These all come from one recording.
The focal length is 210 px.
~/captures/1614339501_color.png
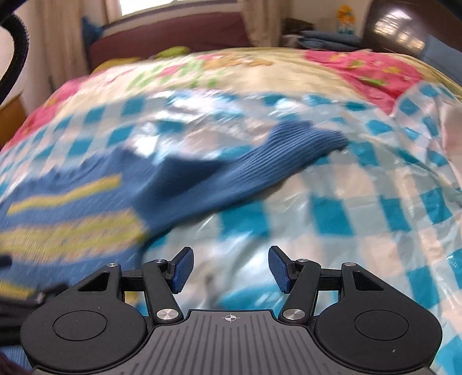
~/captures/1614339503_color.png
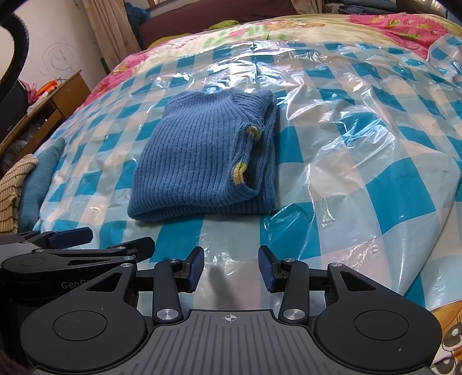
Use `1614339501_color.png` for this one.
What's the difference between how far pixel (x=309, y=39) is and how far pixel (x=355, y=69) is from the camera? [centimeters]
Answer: 53.2
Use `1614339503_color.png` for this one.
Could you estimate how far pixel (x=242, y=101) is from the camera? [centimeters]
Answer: 25.3
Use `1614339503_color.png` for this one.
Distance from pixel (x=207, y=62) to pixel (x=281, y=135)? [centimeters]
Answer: 41.8
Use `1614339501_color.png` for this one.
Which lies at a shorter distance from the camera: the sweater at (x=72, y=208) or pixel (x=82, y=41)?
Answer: sweater at (x=72, y=208)
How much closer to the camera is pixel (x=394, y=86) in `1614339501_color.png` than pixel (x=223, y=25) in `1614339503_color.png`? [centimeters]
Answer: 98.7
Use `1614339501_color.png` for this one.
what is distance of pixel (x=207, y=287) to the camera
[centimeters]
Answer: 18.1
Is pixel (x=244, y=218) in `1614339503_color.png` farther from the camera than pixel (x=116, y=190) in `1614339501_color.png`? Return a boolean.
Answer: false
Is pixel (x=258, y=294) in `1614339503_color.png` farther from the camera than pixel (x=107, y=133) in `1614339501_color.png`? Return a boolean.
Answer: false
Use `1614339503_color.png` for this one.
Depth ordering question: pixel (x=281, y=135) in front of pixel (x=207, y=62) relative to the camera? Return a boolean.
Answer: true
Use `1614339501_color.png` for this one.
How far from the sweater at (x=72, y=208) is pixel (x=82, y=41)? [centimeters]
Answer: 234.1
